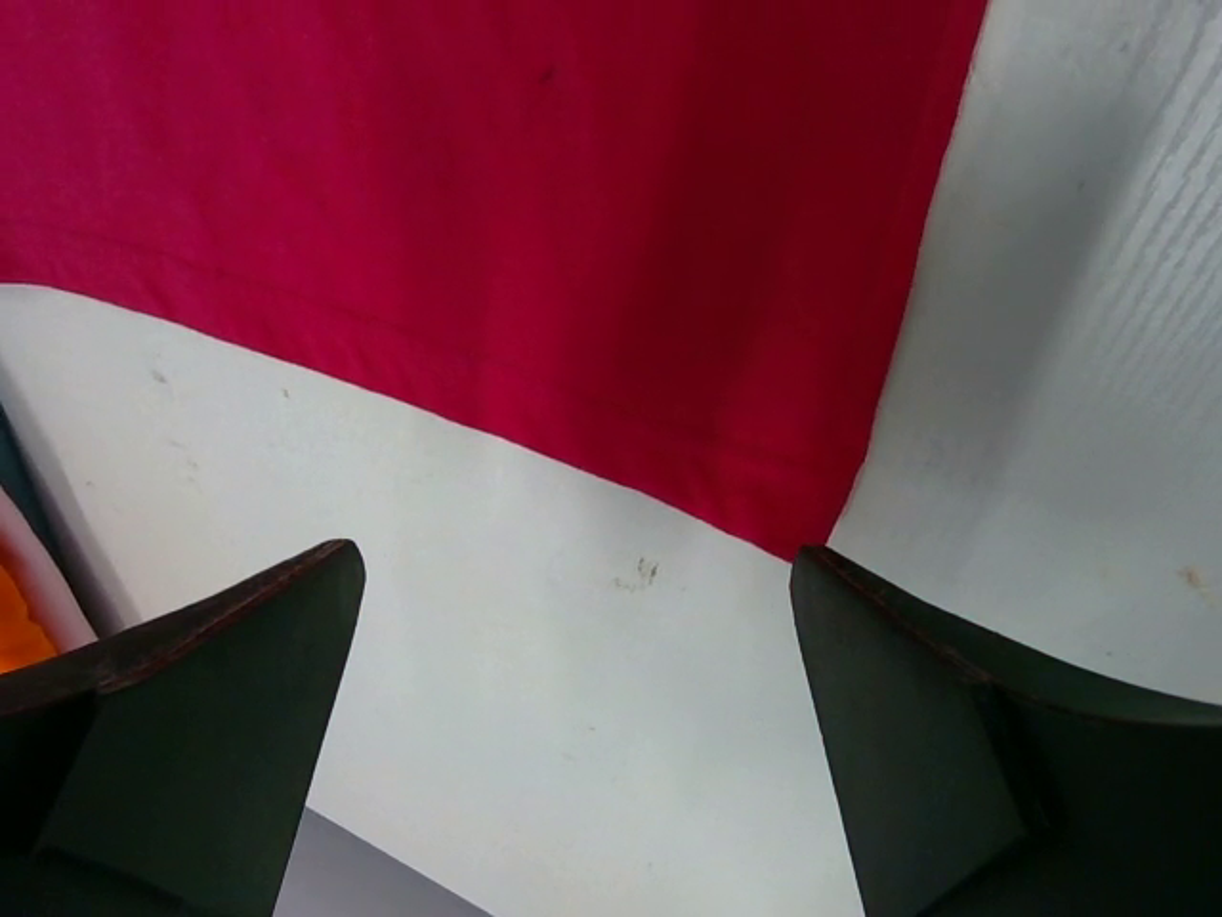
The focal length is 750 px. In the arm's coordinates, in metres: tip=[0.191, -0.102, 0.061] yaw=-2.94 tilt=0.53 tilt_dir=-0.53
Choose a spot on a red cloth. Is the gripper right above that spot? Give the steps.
Red cloth: at (608, 234)
Going straight down, the gripper lands at: (658, 450)
Error right in the image: about -0.013 m
Error up in the image: about 0.052 m
Image right, in the arm's axes = (cos(yaw), sin(yaw)) = (cos(-2.94), sin(-2.94)) = (-0.980, -0.200)
Image up, in the arm's axes = (-sin(yaw), cos(yaw)) = (0.200, -0.980)
Move = error right * image right + error up * image up = -0.013 * (-0.980, -0.200) + 0.052 * (0.200, -0.980) = (0.023, -0.048) m
New position = tip + move = (0.191, -0.102) + (0.023, -0.048) = (0.214, -0.150) m
Distance to move = sqrt(0.023^2 + (-0.048)^2) = 0.053 m
Lined up (within 0.02 m)? 0.053 >= 0.02, so no
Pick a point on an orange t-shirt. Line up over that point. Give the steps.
Orange t-shirt: at (31, 639)
Going straight down, the gripper lands at: (658, 450)
Error right in the image: about -0.296 m
Error up in the image: about -0.154 m
Image right, in the arm's axes = (cos(yaw), sin(yaw)) = (cos(-2.94), sin(-2.94)) = (-0.980, -0.200)
Image up, in the arm's axes = (-sin(yaw), cos(yaw)) = (0.200, -0.980)
Move = error right * image right + error up * image up = -0.296 * (-0.980, -0.200) + (-0.154) * (0.200, -0.980) = (0.259, 0.210) m
New position = tip + move = (0.191, -0.102) + (0.259, 0.210) = (0.450, 0.108) m
Distance to move = sqrt(0.259^2 + 0.210^2) = 0.333 m
Lined up before moving (within 0.02 m)? 0.333 >= 0.02, so no
